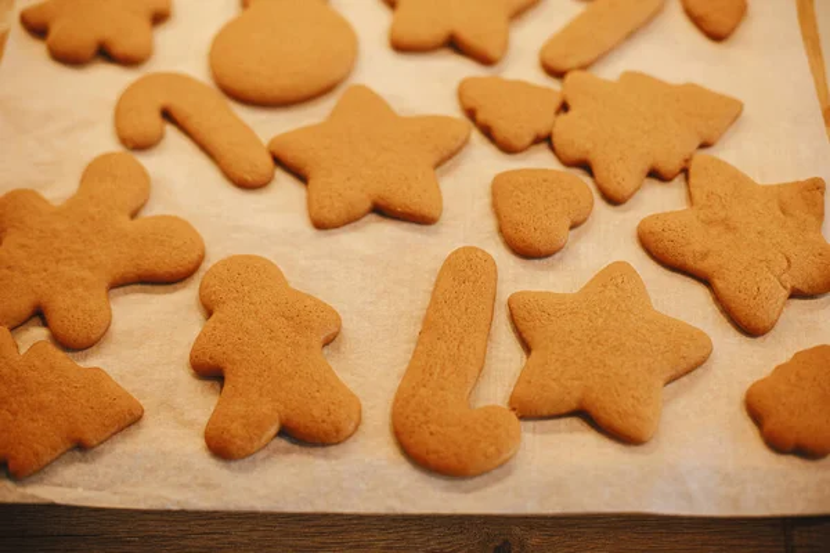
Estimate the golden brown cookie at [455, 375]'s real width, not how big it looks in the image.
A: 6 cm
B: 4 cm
B
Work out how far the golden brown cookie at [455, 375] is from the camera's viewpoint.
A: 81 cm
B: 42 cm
B
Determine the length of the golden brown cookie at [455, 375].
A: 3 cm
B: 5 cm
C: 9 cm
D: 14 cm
C
